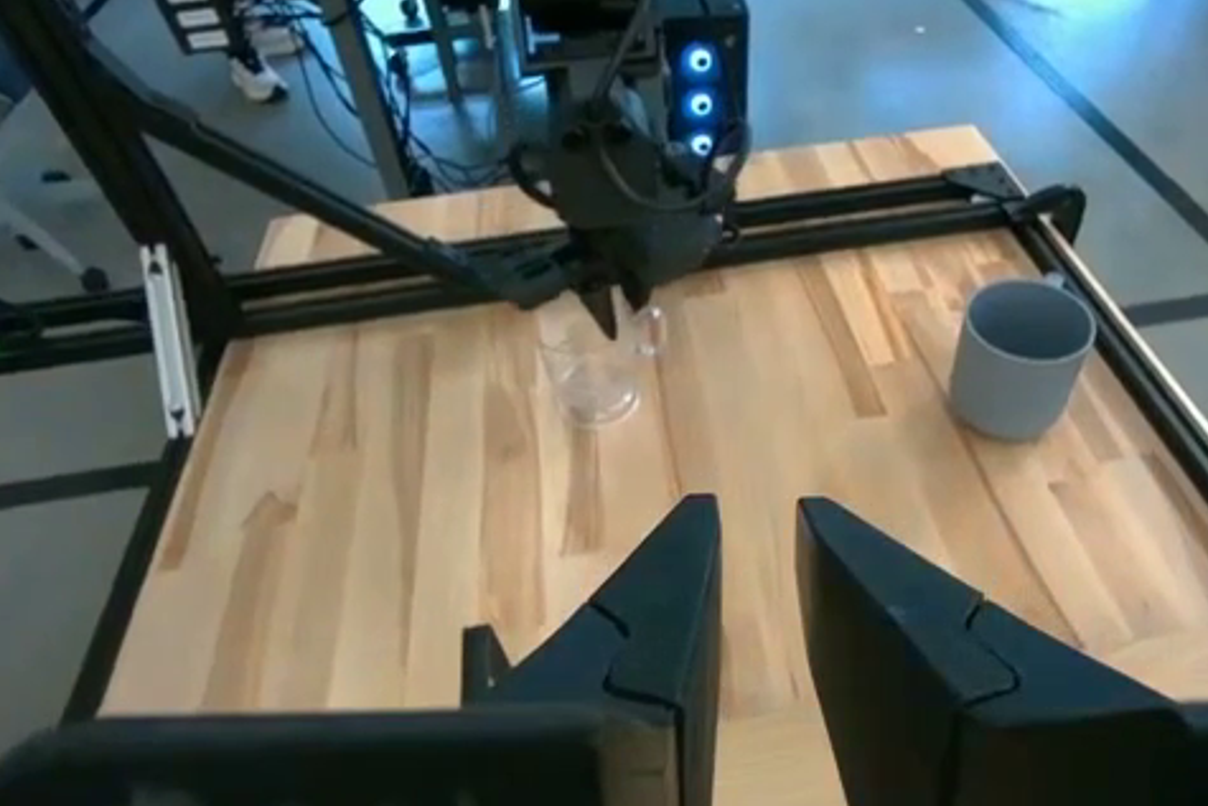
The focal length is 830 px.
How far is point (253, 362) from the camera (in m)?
0.71
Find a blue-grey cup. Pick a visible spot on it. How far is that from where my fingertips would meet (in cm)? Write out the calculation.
Where the fingertips would meet: pixel (777, 530), depth ≈ 10.9 cm
Blue-grey cup: pixel (1026, 339), depth ≈ 59.6 cm
Forward = object depth − fingertip depth = 59.6 − 10.9 = 48.7 cm
Right of the fingertips ≈ 22.6 cm
Down from the fingertips ≈ -5.4 cm
Distance = √(forward² + right² + down²) = √(48.7² + 22.6² + (-5.4)²) = 54.0 cm
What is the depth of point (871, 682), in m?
0.08
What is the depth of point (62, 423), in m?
1.79
